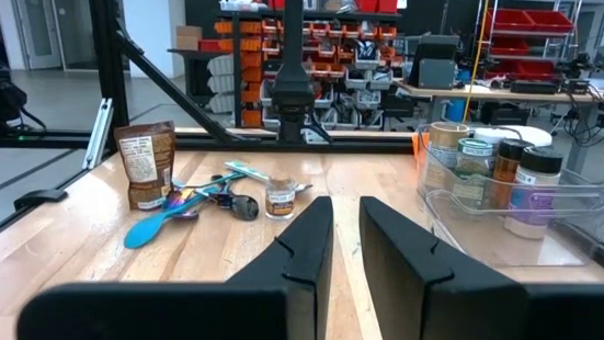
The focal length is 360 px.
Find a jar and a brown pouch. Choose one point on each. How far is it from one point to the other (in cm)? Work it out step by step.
Jar: pixel (539, 168), depth ~ 42.3 cm
Brown pouch: pixel (145, 140), depth ~ 46.7 cm
Gap in the image plane ~ 49.4 cm
Depth gap = 46.7 - 42.3 = 4.4 cm
Distance = sqrt(gap in the image plane**2 + depth gap**2) = sqrt(49.4**2 + 4.4**2) = 49.6 cm
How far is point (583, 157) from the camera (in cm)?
265.3
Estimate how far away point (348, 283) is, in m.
0.365
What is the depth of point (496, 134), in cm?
52.1
